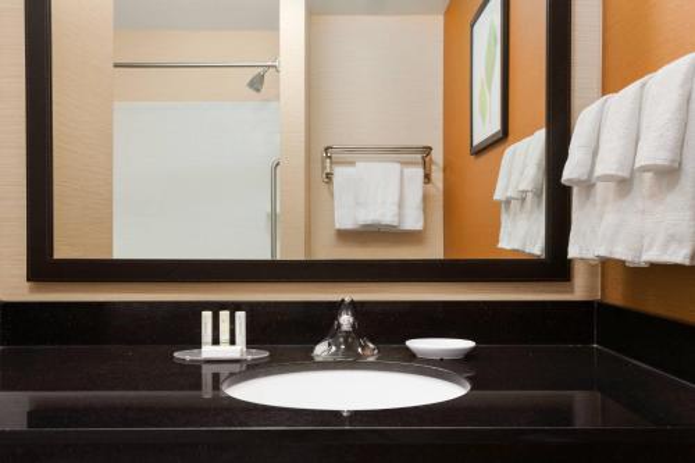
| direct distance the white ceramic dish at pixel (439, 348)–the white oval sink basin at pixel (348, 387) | 0.6 feet. |
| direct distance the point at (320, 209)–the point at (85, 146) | 1.5 feet. |
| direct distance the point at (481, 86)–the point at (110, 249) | 2.5 feet. |
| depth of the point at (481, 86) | 6.3 feet. |
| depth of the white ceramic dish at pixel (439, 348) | 5.8 feet. |
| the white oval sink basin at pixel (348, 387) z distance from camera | 5.7 feet. |
